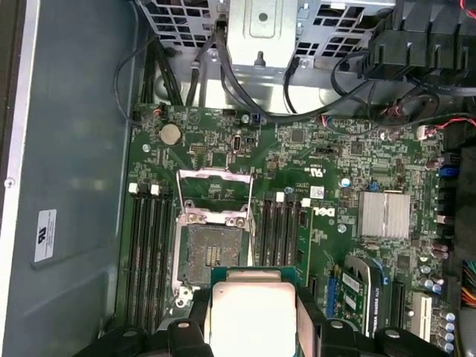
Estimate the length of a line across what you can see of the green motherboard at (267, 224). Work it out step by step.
Physical span ≈ 30.0 cm
Edge pixels: (123, 216), (435, 235)
Span in pixels = √((435 − 123)² + (235 − 216)²) = 313 px
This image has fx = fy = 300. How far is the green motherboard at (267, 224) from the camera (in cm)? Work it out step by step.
Depth = focal length × physical span / span in pixels = 300 × 30.0 / 313 = 28.8 cm
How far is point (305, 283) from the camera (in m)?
0.27
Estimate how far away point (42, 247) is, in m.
0.17
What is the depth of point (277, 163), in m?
0.29
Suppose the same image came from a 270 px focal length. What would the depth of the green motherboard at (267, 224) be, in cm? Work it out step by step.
Depth = focal length × physical span / span in pixels = 270 × 30.0 / 313 = 25.9 cm
